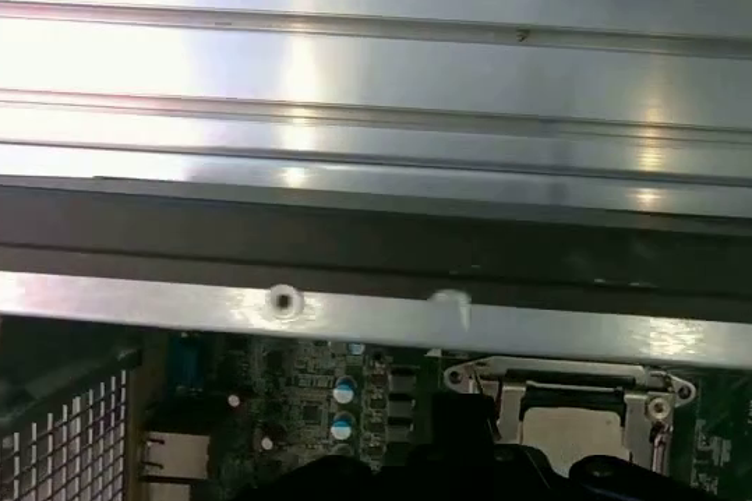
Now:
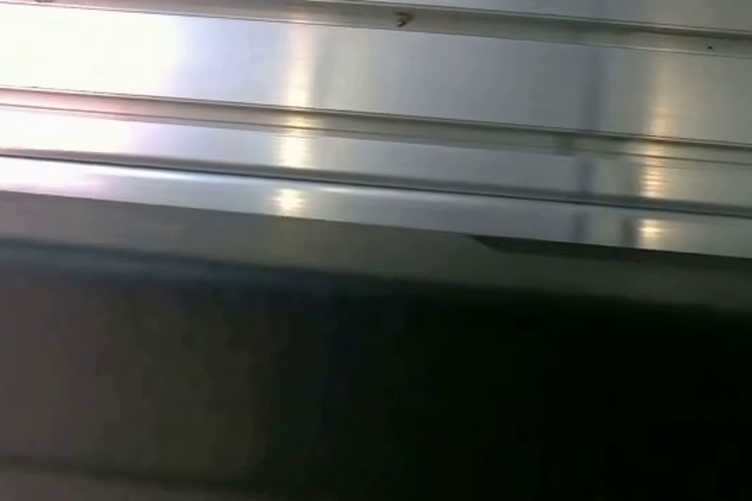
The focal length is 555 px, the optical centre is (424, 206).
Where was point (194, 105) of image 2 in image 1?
[360, 110]
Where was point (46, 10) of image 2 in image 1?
[234, 34]
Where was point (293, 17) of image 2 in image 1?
[439, 37]
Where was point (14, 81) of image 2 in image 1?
[210, 94]
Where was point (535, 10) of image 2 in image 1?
[634, 28]
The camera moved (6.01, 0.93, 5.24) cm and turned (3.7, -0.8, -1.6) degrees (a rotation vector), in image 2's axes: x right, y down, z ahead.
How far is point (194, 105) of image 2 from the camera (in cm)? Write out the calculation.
Match in image 1: (360, 110)
Lens distortion: small
Without the rotation = (360, 110) rotated by (-3.7, 0.8, 1.6) degrees = (371, 145)
Shift in x = 371 - 194 = 177 px
Pixels from centre = 371 - 424 = -53 px
Depth = (focal length * move right - pixels from centre * move ahead) / shift = (555 * 6.01 - (-53) * 5.24) / 177 = (3335.55 - (-277.72)) / 177 = 3613.27 / 177 = 20.4 cm
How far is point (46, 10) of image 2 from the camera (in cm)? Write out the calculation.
Match in image 1: (234, 34)
Lens distortion: small
Without the rotation = (234, 34) rotated by (-3.7, 0.8, 1.6) degrees = (250, 68)
Shift in x = 250 - 46 = 204 px
Pixels from centre = 250 - 424 = -174 px
Depth = (focal length * move right - pixels from centre * move ahead) / shift = (555 * 6.01 - (-174) * 5.24) / 204 = (3335.55 - (-911.76)) / 204 = 4247.31 / 204 = 20.8 cm
